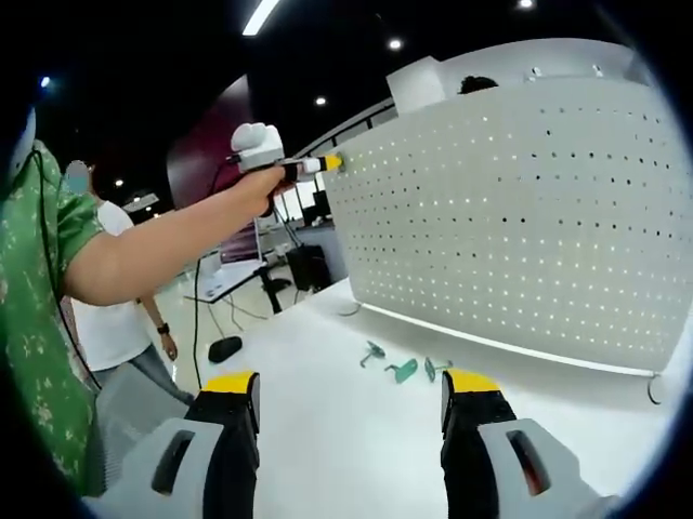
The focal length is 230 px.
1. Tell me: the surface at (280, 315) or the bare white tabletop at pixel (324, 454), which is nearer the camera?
The bare white tabletop at pixel (324, 454)
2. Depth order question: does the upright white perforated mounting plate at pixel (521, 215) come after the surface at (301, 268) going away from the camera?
No
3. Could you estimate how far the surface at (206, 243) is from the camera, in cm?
26.5 cm
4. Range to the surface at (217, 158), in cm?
61.0 cm
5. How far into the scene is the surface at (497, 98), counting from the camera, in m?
0.169 m
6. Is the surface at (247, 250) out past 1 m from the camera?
No
